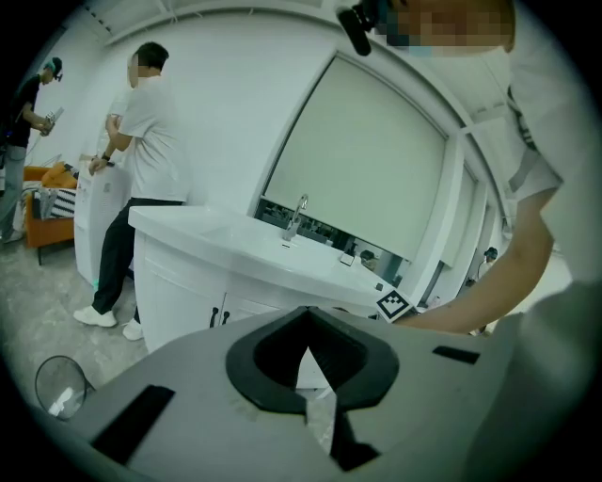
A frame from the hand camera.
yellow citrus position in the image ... No yellow citrus visible.
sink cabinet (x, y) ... (179, 282)
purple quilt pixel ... Can't see any purple quilt.
